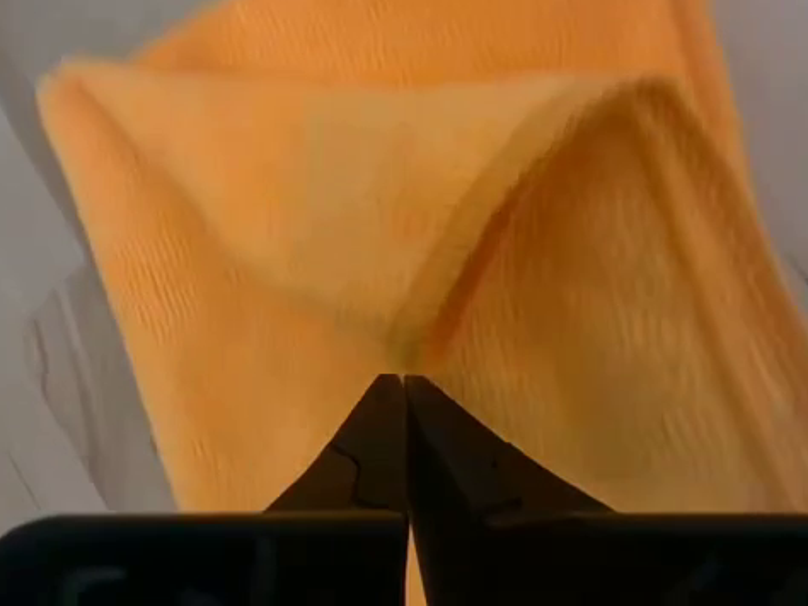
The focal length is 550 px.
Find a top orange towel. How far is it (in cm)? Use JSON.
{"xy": [408, 180], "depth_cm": 12.6}
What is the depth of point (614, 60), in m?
0.115
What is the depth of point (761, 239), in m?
0.109
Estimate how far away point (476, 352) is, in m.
0.131
